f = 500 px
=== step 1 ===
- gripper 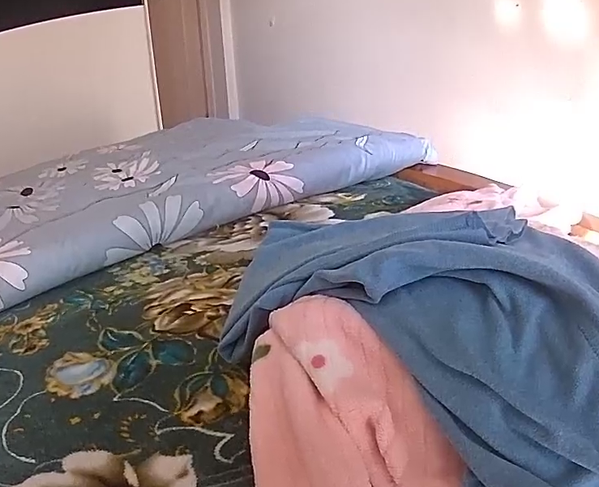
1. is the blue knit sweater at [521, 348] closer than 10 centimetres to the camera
no
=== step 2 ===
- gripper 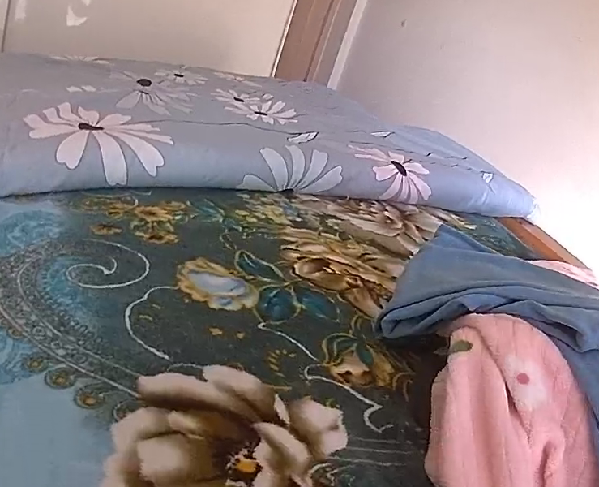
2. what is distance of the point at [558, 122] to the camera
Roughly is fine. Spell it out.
two hundred eight centimetres
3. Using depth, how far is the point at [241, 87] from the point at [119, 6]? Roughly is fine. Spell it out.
seventy-two centimetres
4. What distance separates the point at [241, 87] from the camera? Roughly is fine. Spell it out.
one hundred thirty-one centimetres
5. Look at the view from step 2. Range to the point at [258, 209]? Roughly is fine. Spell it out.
sixty-four centimetres
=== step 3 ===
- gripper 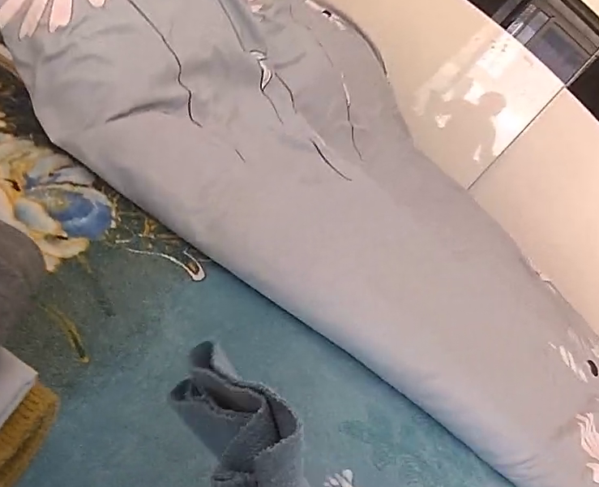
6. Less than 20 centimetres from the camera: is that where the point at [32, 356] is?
no
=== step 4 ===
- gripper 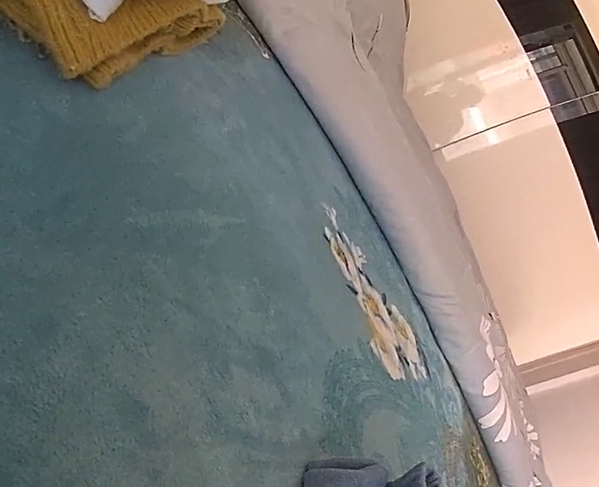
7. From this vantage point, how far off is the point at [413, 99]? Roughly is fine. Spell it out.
one hundred eighty-four centimetres
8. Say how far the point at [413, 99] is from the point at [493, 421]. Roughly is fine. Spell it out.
one hundred forty centimetres
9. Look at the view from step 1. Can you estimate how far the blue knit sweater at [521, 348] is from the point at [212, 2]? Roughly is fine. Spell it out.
three hundred seventy-four centimetres
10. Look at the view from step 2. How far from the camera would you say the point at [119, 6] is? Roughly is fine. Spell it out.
one hundred fifty-nine centimetres
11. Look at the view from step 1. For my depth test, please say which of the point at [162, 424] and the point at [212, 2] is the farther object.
the point at [212, 2]
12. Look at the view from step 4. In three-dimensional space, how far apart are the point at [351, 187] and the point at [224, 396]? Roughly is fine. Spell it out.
forty-six centimetres
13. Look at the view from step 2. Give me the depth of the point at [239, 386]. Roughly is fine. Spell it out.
thirty-three centimetres
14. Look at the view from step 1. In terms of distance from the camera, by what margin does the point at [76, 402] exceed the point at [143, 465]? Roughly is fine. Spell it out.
seven centimetres
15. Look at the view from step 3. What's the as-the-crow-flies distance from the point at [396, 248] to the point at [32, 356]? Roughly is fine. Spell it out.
forty-six centimetres
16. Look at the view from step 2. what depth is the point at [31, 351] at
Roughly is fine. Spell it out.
thirty-one centimetres
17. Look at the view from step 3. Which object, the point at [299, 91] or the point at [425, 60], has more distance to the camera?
the point at [425, 60]
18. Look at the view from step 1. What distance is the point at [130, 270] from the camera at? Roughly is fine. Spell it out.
sixty-five centimetres
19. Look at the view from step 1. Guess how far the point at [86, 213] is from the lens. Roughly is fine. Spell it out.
seventy-three centimetres
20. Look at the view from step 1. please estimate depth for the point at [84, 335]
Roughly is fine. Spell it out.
fifty centimetres
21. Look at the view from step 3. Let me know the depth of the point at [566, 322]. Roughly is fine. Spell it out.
one hundred fifteen centimetres
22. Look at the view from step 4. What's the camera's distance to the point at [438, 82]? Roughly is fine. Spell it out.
one hundred eighty centimetres
